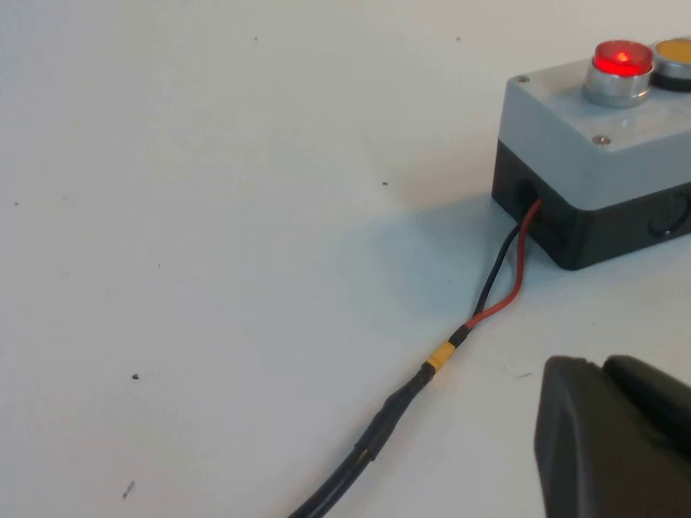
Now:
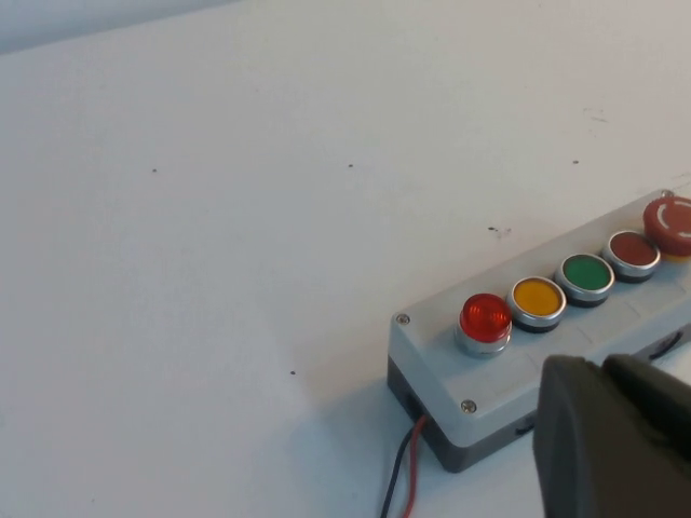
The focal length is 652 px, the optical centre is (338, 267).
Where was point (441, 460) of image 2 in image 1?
[554, 256]
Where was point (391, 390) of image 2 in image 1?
[496, 202]
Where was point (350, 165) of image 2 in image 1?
[458, 38]
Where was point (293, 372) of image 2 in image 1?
[385, 183]
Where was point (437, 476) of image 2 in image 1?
[550, 271]
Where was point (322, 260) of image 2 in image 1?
[424, 104]
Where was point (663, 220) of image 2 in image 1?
out of view
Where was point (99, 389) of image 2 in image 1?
[183, 185]
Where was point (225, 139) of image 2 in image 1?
[329, 17]
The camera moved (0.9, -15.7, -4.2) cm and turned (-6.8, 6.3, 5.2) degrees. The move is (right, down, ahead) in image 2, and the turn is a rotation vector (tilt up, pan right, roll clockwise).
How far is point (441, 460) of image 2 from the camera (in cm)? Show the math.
Same point in image 1: (554, 256)
Lens distortion: small
Without the rotation = (554, 256) rotated by (6.8, -6.3, -5.2) degrees = (473, 164)
Disparity in y = 164 − 460 = -296 px
Pixels from centre = 164 − 267 = -103 px
Depth = (focal length × move down − pixels from centre × move ahead) ÷ disparity = (652 × (-15.7) − (-103) × (-4.2)) ÷ (-296) = (-10236.4 − 432.6) ÷ (-296) = -10669 ÷ (-296) = 36.0 cm
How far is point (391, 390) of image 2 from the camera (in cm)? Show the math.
Same point in image 1: (496, 202)
Lens distortion: small
Without the rotation = (496, 202) rotated by (6.8, -6.3, -5.2) degrees = (414, 114)
Disparity in y = 114 − 390 = -276 px
Pixels from centre = 114 − 267 = -153 px
Depth = (focal length × move down − pixels from centre × move ahead) ÷ disparity = (652 × (-15.7) − (-153) × (-4.2)) ÷ (-276) = (-10236.4 − 642.6) ÷ (-276) = -10879 ÷ (-276) = 39.4 cm
